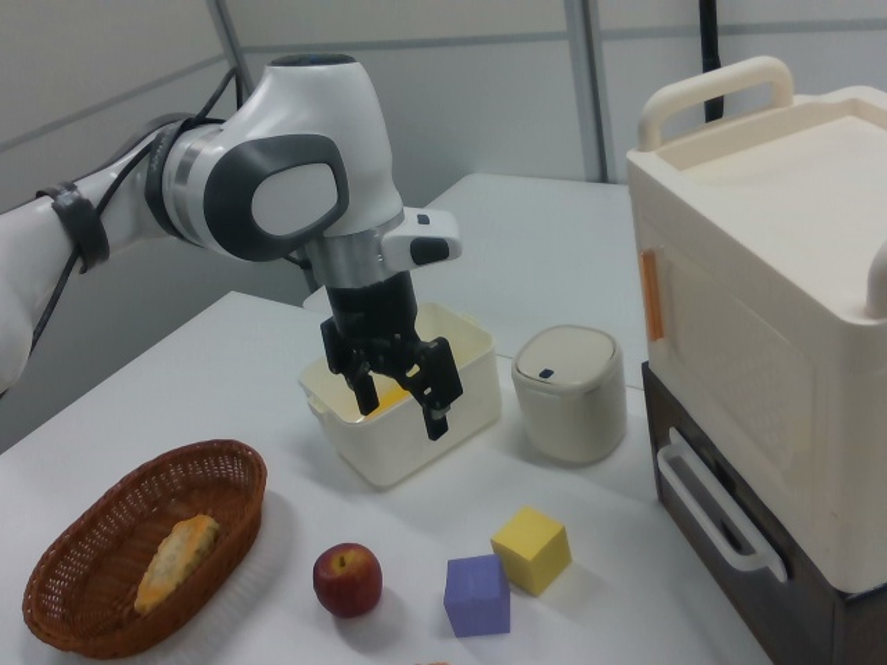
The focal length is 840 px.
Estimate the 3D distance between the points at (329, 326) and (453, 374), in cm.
13.6
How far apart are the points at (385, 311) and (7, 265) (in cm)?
29.2
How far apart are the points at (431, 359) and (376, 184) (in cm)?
15.5
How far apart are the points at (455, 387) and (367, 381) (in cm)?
11.7
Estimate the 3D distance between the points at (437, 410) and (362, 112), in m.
0.27
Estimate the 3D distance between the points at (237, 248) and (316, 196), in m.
0.07
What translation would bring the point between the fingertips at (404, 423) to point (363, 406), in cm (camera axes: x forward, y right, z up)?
1.6, -4.0, 1.5
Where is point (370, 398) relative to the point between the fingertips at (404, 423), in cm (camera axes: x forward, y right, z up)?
2.1, -3.4, 2.2
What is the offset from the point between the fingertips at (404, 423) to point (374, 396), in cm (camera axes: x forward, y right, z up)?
2.5, -3.0, 2.3
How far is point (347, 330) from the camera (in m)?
0.73
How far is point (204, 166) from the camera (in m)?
0.59
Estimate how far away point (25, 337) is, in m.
0.52
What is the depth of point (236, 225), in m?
0.59
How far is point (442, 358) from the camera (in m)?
0.73
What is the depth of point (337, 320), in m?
0.73
